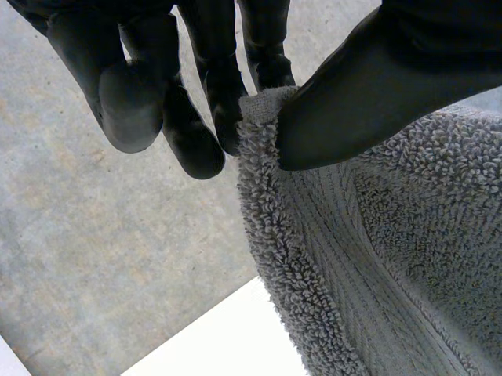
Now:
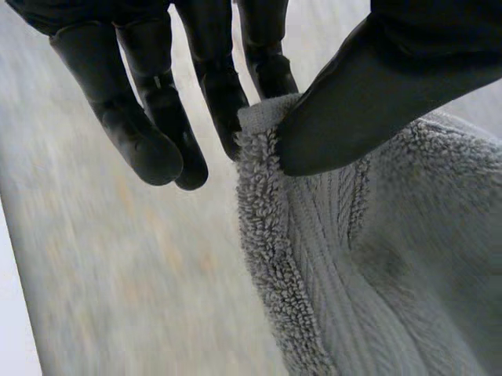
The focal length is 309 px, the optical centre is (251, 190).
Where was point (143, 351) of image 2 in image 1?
[69, 252]
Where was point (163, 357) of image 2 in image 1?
[88, 254]
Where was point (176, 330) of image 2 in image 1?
[95, 231]
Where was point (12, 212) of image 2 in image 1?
out of view
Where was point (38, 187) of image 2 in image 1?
out of view
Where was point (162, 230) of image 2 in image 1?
[66, 149]
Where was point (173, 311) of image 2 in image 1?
[90, 216]
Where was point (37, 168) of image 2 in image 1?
out of view
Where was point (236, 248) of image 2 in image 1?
[139, 158]
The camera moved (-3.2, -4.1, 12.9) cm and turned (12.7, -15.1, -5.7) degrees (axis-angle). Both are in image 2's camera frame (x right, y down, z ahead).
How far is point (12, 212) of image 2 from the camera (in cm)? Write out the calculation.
In image 1: out of view, so can't triangulate
Depth: about 59.6 cm
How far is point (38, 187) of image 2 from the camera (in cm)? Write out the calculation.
In image 1: out of view, so can't triangulate
Depth: about 60.9 cm
